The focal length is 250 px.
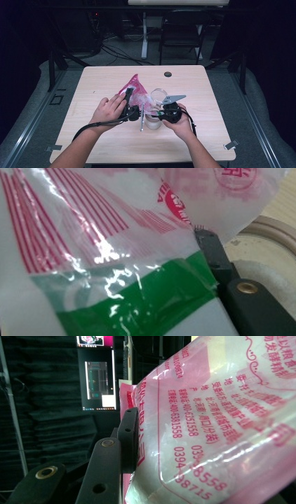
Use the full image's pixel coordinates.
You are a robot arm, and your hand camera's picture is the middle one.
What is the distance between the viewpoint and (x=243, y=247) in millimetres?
136

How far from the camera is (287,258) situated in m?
0.119

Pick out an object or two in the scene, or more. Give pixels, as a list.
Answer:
- green band [131, 295]

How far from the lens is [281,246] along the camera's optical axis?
122 millimetres

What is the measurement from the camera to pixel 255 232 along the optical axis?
0.422ft

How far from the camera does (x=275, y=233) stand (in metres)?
0.123

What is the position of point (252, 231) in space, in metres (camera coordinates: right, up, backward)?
(0.058, 0.011, -0.130)

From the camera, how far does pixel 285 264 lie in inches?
4.55

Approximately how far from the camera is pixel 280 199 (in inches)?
9.64

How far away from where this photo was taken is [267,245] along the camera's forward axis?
0.407 ft

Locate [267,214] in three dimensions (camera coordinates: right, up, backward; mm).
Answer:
(123, 38, -239)
